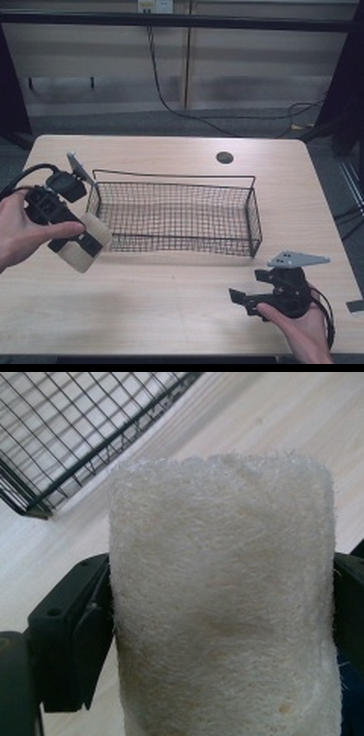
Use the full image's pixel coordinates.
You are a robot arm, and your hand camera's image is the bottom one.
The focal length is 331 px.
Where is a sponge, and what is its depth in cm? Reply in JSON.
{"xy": [222, 592], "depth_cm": 7.5}
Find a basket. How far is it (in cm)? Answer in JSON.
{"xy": [43, 433], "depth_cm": 24.7}
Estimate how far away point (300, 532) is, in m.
0.077
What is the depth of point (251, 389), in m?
0.282
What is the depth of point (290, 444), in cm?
29.4
